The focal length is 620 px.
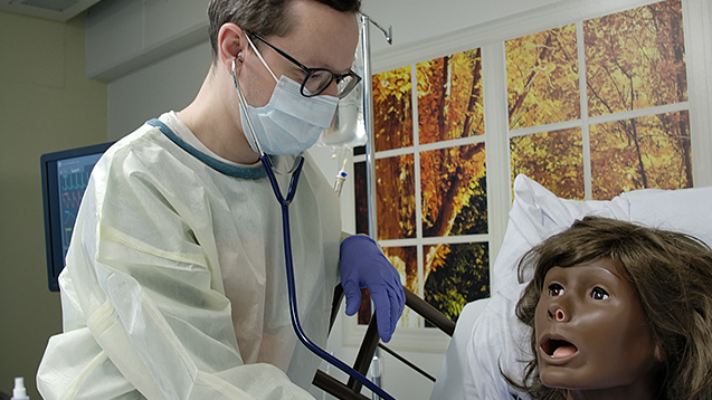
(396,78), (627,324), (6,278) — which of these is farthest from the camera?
(6,278)

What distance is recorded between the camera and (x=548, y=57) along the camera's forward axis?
2.06 m

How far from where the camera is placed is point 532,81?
210 centimetres

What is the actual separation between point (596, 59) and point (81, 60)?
10.4 ft

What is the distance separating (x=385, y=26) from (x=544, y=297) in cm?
168

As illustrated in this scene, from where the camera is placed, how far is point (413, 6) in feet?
7.99

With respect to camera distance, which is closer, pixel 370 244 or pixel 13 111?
pixel 370 244

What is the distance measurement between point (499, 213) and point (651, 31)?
2.39ft

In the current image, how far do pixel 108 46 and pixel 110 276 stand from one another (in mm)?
3217

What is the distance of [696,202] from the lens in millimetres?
1351

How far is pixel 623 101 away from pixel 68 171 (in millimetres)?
2026

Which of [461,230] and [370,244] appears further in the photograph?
[461,230]

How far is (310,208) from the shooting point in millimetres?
1313

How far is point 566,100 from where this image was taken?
202 centimetres

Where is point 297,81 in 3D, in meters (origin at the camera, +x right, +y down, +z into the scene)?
(-0.10, -0.21, 1.06)

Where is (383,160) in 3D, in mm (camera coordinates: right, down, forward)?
(114, -163, 2541)

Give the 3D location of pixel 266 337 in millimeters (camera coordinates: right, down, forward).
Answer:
(-168, 259, 1144)

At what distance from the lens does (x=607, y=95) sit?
1.93 meters

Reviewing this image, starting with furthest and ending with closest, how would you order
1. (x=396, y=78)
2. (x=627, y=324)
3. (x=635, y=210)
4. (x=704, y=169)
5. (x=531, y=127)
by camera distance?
(x=396, y=78) > (x=531, y=127) > (x=704, y=169) > (x=635, y=210) > (x=627, y=324)

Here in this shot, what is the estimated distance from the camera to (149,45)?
3.38 m

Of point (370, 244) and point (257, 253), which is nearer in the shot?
point (257, 253)

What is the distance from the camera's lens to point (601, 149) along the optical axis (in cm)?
193

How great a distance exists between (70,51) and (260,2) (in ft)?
10.7
